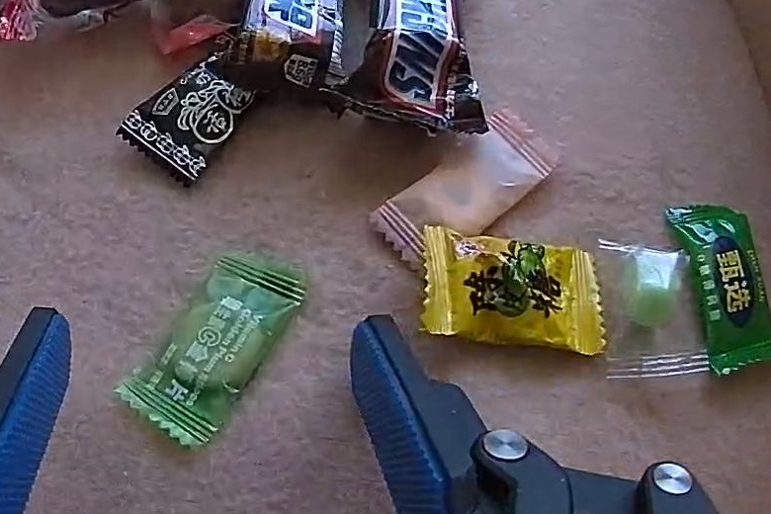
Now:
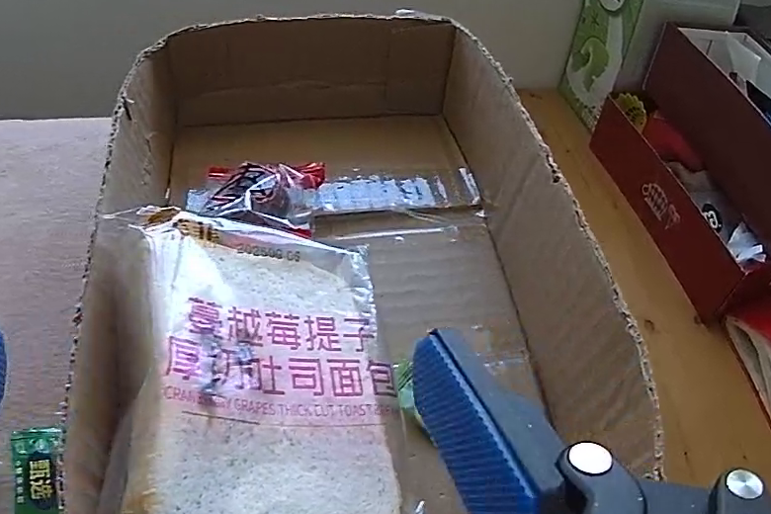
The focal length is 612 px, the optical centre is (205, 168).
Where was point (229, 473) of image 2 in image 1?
out of view
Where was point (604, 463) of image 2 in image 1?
on the gripper
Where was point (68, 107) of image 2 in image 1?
out of view
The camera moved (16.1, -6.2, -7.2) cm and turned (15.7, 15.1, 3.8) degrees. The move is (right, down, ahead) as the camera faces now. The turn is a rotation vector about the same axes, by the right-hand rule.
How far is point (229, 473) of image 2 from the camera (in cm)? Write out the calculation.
Match in image 1: out of view, so can't triangulate
Estimated depth ≈ 14.6 cm
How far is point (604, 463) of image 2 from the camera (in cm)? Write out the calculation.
Match in image 1: it moves with the camera, so can't triangulate
Estimated depth ≈ 6.6 cm
